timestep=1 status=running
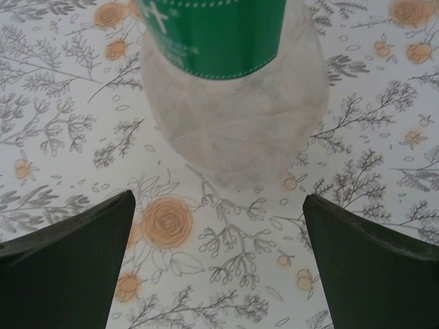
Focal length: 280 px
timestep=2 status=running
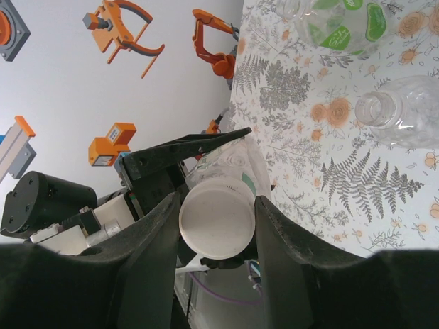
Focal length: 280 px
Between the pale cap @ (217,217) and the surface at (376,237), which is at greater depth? the surface at (376,237)
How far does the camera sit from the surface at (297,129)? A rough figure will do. 52 cm
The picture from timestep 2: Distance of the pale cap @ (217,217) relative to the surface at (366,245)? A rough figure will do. 34 cm
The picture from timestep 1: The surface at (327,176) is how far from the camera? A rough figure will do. 20 cm
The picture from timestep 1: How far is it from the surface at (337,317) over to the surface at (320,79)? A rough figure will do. 17 cm
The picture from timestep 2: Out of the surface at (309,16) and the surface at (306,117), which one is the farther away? the surface at (306,117)
